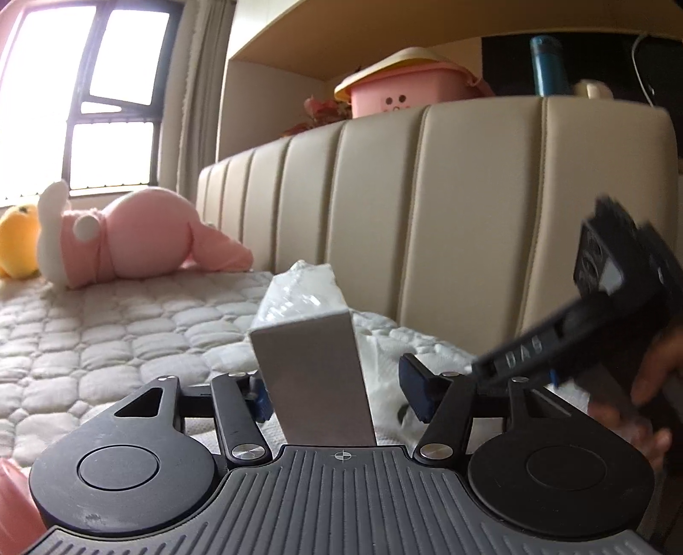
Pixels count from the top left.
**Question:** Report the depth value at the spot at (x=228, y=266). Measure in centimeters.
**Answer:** Approximately 68.7 cm.

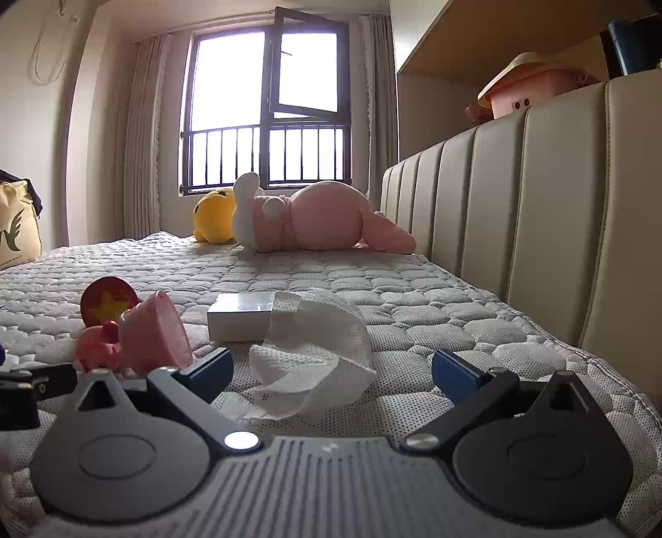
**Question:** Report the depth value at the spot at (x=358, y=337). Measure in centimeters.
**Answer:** Approximately 26.6 cm.

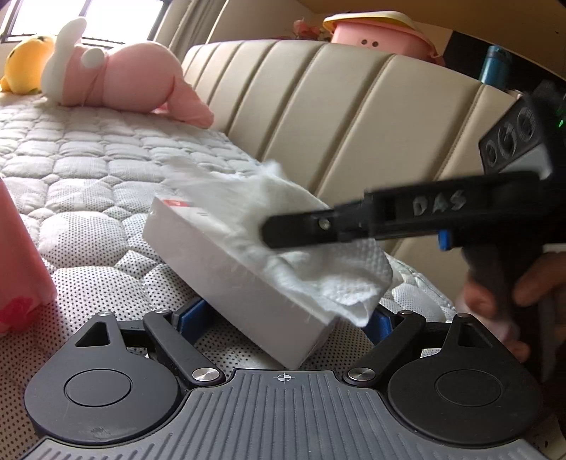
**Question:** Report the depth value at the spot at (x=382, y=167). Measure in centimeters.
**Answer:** Approximately 39.6 cm.

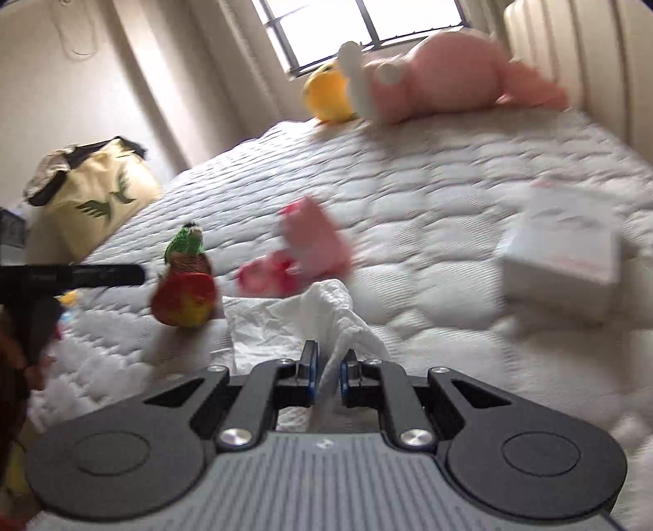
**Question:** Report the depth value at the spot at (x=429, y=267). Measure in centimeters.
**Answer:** Approximately 23.7 cm.

